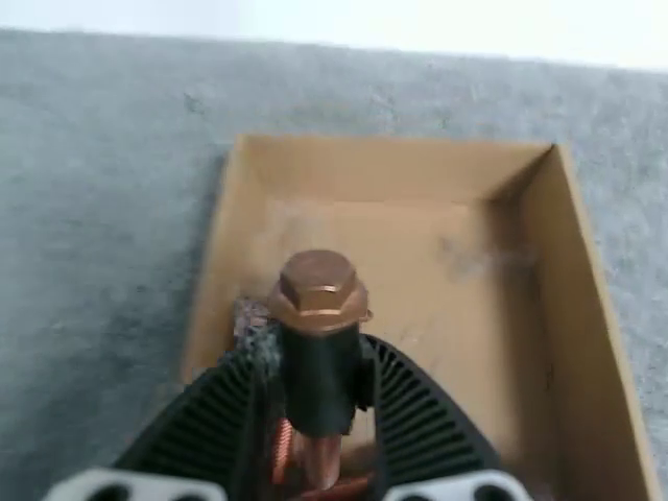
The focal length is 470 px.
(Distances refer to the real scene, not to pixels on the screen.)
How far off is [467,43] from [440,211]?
0.536 ft

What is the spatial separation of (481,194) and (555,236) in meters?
0.046

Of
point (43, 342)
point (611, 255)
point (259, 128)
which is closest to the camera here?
point (43, 342)

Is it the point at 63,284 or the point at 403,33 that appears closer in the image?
the point at 63,284

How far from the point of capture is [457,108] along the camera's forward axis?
1.074 ft

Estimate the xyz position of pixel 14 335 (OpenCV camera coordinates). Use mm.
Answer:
(-161, 41, 227)

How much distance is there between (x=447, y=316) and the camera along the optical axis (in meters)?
0.237

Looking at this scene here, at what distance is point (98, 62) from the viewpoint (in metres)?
0.344

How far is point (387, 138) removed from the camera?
0.758 feet

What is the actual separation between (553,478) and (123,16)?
397mm

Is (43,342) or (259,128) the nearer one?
(43,342)

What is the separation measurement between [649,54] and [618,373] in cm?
29.7

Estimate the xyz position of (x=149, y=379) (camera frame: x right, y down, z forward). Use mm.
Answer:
(-91, 59, 217)

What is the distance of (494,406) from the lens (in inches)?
8.42

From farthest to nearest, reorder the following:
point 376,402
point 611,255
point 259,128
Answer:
point 259,128 > point 611,255 > point 376,402

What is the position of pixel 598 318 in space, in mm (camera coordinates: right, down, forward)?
(101, 27, 189)

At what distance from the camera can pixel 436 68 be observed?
1.147 feet

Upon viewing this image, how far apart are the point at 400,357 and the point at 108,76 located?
1.064 feet

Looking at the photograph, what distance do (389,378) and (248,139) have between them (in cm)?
16.2

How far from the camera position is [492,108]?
1.078 feet

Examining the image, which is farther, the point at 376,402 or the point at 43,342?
the point at 43,342

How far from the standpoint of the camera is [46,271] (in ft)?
0.813

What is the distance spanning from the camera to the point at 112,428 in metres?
0.205
